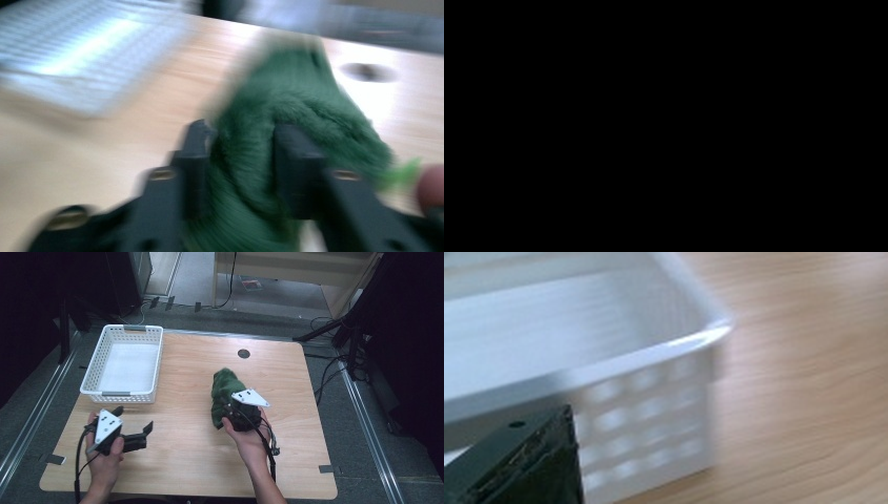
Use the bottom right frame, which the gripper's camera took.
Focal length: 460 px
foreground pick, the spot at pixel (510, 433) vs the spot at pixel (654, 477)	spot at pixel (510, 433)
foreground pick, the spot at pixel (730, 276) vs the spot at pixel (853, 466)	spot at pixel (853, 466)
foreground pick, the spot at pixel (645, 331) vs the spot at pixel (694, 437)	spot at pixel (694, 437)
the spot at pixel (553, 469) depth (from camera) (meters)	0.08
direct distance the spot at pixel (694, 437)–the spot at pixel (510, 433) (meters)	0.14
